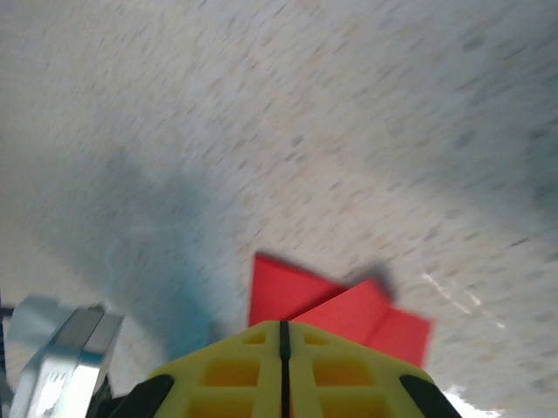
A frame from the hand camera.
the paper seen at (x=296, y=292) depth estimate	7 in.
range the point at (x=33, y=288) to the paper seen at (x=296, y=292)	18 in.
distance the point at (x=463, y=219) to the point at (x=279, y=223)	3 in.
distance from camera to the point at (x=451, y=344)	5 in.
